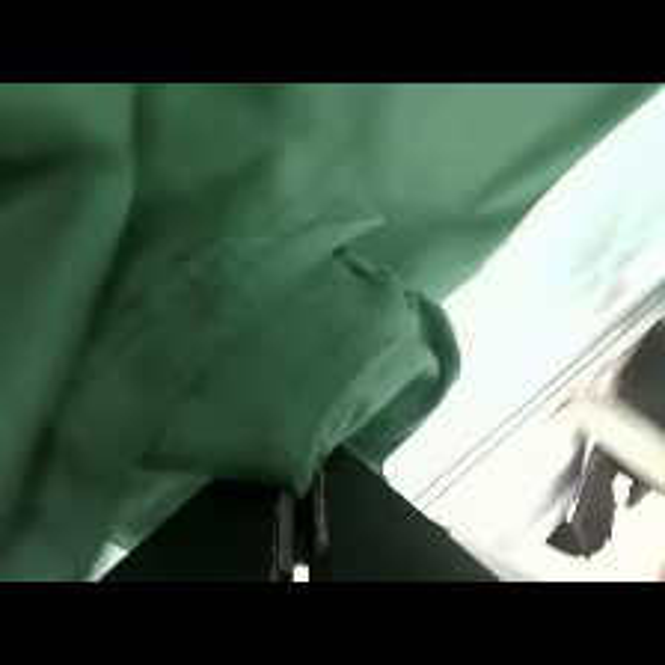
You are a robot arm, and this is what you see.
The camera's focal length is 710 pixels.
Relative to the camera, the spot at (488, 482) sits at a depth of forty-nine centimetres.
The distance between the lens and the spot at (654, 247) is fifty-four centimetres.
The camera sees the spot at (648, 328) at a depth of fifty-seven centimetres.
